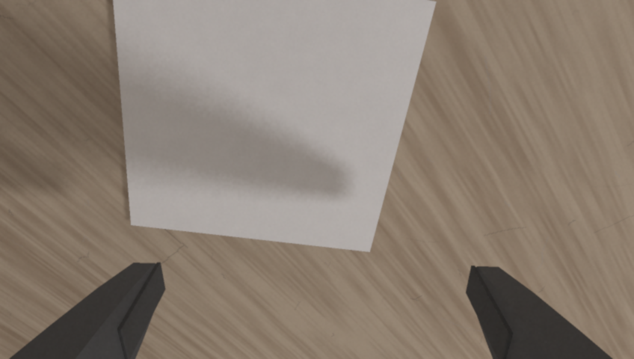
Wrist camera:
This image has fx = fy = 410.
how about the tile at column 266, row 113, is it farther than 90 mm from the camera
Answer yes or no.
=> yes
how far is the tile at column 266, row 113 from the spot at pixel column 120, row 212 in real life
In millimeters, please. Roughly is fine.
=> approximately 69 mm
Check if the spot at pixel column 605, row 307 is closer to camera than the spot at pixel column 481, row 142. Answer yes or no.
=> no
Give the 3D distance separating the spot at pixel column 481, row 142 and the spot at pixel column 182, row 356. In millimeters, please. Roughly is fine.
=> approximately 161 mm
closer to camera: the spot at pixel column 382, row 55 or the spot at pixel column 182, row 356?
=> the spot at pixel column 382, row 55
